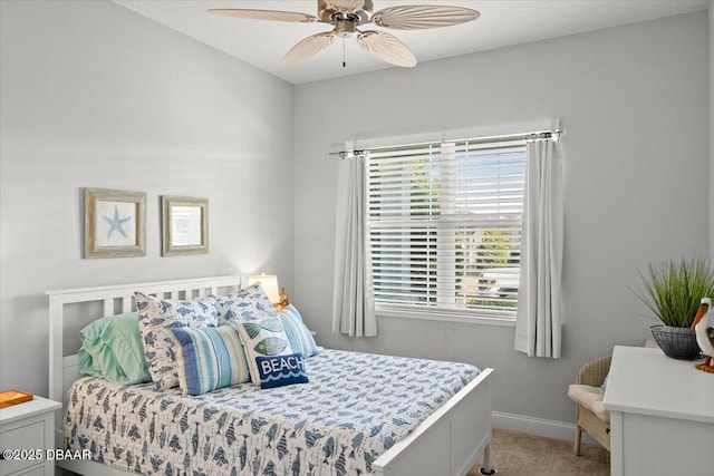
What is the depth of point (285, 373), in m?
2.789
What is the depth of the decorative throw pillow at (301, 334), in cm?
338.4
